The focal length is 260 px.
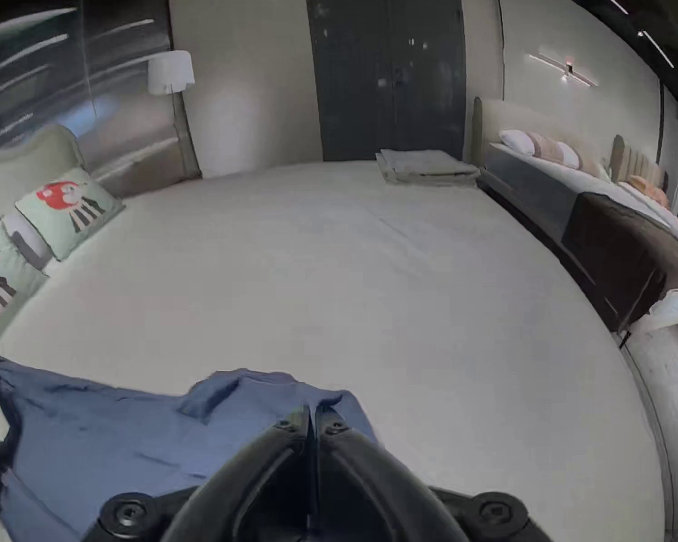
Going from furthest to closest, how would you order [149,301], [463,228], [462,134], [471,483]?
[462,134]
[463,228]
[149,301]
[471,483]

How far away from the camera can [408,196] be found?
66.0 centimetres

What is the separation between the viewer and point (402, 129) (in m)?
2.276

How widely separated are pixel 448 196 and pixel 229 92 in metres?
2.436

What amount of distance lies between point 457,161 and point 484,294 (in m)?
0.654

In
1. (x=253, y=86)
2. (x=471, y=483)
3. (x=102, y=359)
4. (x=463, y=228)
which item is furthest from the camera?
(x=253, y=86)

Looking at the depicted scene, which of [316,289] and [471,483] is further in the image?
[316,289]

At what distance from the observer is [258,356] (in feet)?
0.901

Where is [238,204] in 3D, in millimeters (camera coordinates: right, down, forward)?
(-284, -196, 686)

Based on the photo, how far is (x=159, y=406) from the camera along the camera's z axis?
213 mm

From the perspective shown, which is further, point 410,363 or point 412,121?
point 412,121

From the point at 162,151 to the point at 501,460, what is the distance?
2.692 meters

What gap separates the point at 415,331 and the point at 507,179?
7.058 feet

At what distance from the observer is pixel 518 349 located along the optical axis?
0.264 metres

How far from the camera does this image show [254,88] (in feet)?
6.564

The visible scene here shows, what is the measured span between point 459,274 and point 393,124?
238.5 cm

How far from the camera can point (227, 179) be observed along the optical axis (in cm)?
96.2

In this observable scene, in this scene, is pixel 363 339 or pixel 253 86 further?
pixel 253 86

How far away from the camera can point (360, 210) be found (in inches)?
23.12

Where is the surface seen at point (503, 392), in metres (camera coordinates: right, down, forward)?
(0.181, 0.125, 0.223)

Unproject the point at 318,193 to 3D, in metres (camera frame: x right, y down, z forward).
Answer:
(-0.055, -0.214, 0.694)

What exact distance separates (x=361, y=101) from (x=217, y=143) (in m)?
1.487

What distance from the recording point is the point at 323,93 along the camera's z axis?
6.819 ft
